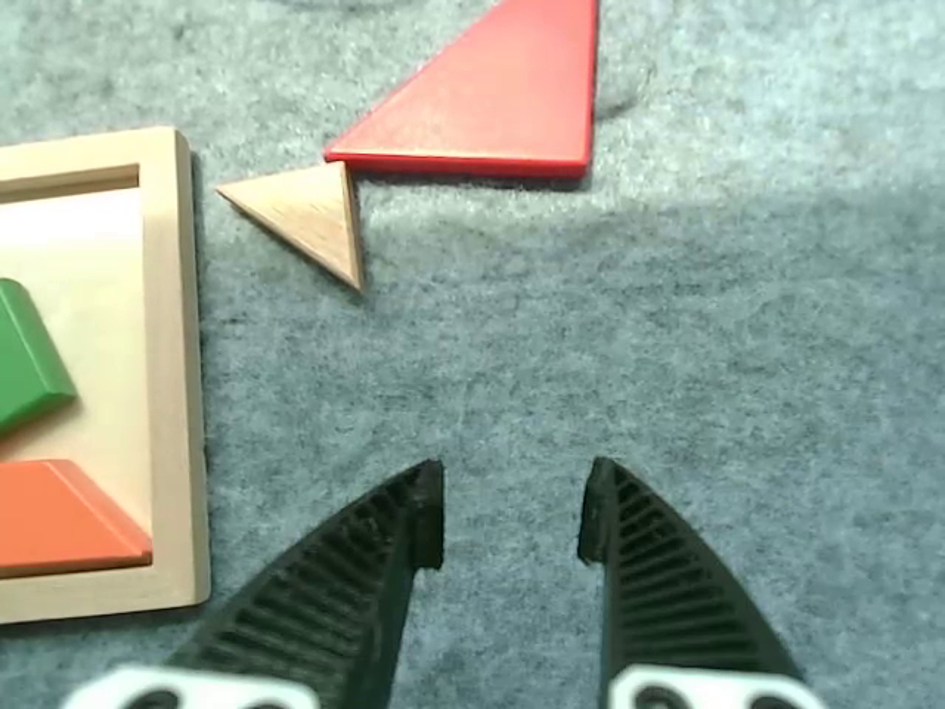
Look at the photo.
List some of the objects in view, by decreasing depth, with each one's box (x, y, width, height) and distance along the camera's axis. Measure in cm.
1. wooden tray: [0, 127, 210, 496], 17.7 cm
2. red wooden block: [325, 0, 272, 179], 17.1 cm
3. natural wood triangle: [217, 162, 146, 129], 16.8 cm
4. green wooden block: [0, 279, 77, 155], 16.3 cm
5. orange wooden block: [0, 461, 152, 117], 16.1 cm

